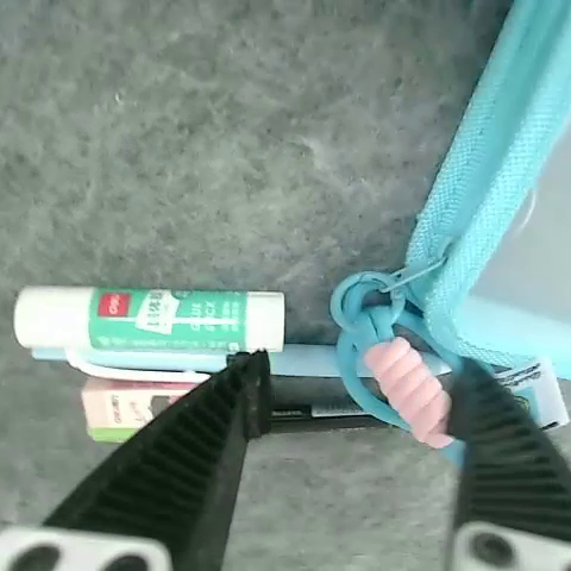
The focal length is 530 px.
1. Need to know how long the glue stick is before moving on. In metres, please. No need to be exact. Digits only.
0.08
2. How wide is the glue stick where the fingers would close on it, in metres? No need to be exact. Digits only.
0.02
